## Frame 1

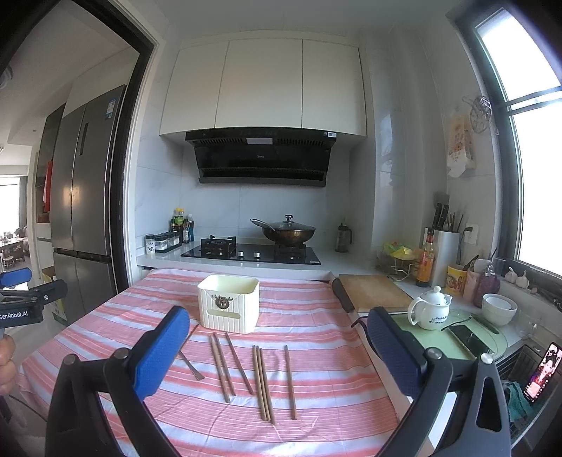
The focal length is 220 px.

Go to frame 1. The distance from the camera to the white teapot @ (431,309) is 41.1 centimetres.
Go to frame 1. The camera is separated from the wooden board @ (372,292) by 68.5 centimetres.
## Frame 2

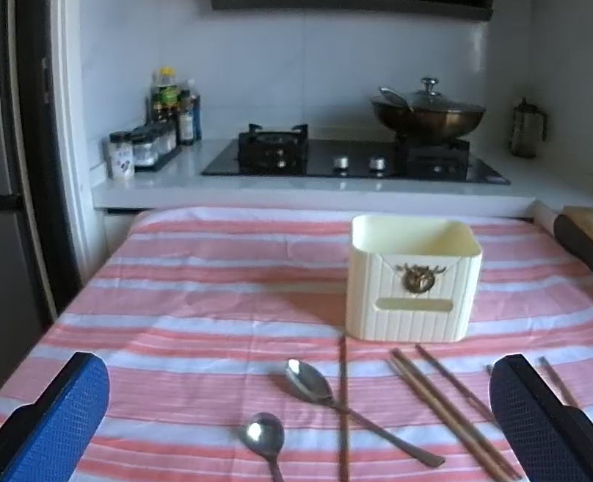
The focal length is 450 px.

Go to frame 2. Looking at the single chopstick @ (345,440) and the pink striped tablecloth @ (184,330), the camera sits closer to the single chopstick.
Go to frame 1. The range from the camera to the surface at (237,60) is 100.5 centimetres.
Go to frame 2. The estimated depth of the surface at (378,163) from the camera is 107.4 centimetres.
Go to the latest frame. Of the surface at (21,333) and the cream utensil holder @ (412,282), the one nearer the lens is the cream utensil holder @ (412,282).
